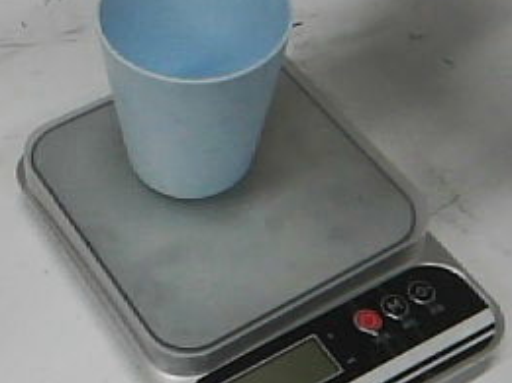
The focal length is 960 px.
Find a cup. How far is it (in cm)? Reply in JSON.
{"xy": [193, 18], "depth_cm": 40.3}
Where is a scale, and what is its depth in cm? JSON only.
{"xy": [293, 313], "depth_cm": 40.2}
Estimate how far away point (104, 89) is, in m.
0.52
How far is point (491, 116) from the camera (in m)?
0.50
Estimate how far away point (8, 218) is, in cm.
47.1
